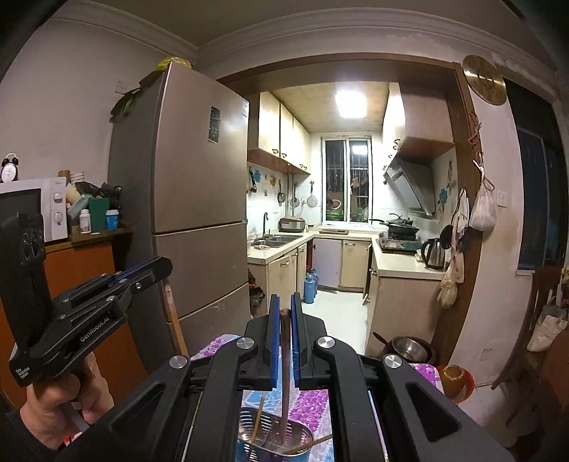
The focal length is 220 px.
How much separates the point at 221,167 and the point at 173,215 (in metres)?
0.34

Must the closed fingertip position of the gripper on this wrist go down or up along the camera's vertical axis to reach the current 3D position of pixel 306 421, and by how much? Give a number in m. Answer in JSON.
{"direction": "down", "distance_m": 0.375}

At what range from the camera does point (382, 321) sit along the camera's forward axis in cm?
137.1

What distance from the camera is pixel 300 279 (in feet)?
8.09

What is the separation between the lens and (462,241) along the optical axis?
3.082 ft

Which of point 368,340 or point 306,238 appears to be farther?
point 306,238

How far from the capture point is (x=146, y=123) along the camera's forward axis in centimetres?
65.9

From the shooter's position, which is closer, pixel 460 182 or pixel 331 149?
pixel 460 182

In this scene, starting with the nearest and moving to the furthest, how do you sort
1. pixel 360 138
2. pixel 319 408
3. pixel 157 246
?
pixel 319 408
pixel 157 246
pixel 360 138

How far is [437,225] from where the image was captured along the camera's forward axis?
4.980 feet

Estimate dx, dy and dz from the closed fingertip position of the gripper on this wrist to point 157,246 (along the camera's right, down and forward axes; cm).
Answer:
(-44.8, -2.3, 55.4)

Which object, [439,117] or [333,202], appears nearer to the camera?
[439,117]

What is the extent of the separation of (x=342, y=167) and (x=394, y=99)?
1896mm

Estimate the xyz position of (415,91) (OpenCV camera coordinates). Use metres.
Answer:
(0.898, -1.024, 1.021)

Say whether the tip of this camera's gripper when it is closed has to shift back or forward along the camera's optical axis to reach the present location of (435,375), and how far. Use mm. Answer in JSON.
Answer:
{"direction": "forward", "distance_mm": 323}

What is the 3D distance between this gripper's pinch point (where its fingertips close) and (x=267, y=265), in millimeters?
1516

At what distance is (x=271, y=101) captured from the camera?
1824 mm

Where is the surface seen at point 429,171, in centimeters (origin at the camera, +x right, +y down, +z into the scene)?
(133.8, -65.2, 161.5)

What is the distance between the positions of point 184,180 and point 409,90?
149.6cm

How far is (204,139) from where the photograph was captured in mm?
816

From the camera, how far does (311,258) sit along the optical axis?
3.00 metres

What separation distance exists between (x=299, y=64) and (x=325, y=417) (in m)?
1.63

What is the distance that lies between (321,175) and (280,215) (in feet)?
2.94

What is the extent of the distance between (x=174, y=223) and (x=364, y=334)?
6.249 ft

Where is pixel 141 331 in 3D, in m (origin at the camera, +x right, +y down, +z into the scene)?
(-0.731, 0.457, 0.883)

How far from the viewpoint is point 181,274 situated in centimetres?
79.1

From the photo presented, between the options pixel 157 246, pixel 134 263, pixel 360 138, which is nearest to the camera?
pixel 157 246
